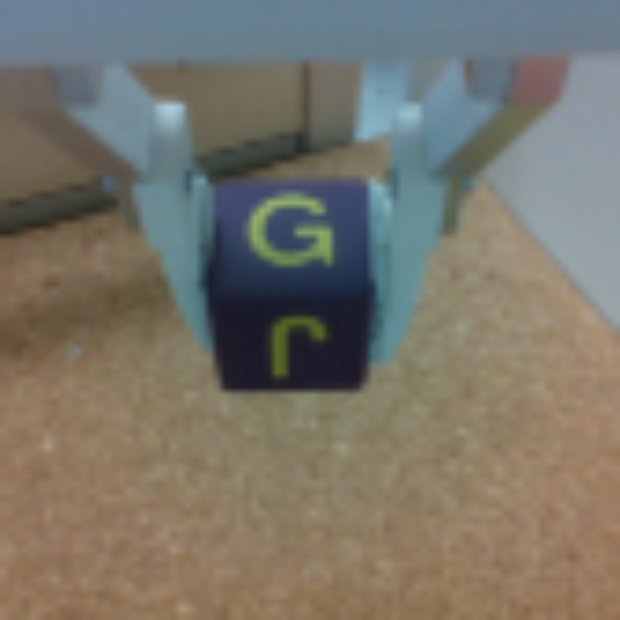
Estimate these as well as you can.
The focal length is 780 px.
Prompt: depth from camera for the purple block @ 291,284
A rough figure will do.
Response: 18cm.

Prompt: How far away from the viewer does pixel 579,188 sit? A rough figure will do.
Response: Close to 53cm.

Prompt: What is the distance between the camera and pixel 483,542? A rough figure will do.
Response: Close to 33cm.

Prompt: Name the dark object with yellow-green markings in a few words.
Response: A lettered block

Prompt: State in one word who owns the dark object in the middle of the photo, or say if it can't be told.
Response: Unknown

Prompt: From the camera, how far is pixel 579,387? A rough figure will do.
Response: Somewhere near 38cm.

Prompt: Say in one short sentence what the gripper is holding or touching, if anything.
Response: The gripper is holding a dark purple block with yellow-green letters on it.

